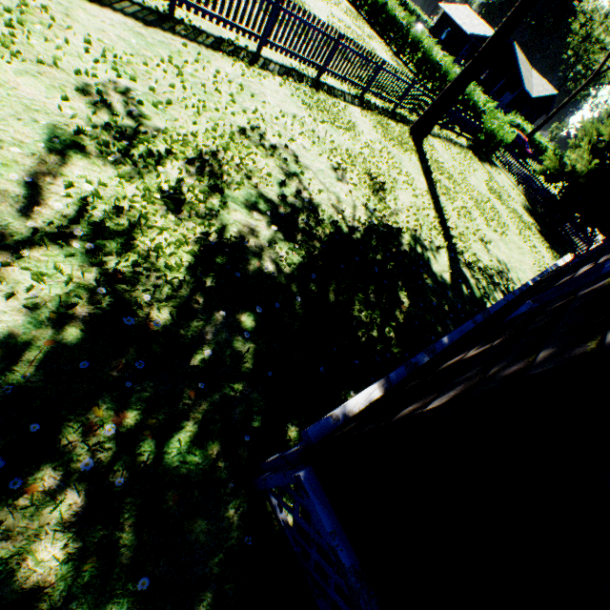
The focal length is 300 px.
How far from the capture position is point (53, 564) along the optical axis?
6.61 feet

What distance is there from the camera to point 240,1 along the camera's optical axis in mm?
7605

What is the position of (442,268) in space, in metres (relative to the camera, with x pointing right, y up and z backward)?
(3.51, 0.94, -7.78)

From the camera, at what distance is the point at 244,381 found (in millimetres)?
3381

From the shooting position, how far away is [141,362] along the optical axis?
2893mm

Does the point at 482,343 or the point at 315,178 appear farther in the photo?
the point at 315,178

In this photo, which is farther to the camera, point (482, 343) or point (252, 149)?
point (252, 149)

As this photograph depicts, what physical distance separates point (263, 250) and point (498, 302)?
4.37 m

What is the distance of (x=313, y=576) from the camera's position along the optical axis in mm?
2633

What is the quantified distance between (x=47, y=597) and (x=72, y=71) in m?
6.11

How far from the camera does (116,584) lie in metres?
2.12

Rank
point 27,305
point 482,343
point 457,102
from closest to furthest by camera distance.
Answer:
point 482,343 → point 27,305 → point 457,102

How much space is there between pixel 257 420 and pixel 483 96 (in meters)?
28.0

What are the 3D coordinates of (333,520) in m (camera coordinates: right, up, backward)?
(0.19, -1.44, -2.04)

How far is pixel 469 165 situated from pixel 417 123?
5.73 metres

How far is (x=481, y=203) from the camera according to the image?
44.9 ft

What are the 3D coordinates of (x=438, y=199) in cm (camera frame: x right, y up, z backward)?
(466, 367, -1062)

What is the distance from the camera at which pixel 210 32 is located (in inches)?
305

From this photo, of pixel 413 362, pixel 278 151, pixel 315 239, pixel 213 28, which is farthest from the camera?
pixel 213 28

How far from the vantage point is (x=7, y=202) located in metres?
3.04

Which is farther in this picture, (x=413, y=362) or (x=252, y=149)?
(x=252, y=149)

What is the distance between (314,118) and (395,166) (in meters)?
3.07

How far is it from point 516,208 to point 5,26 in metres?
21.1
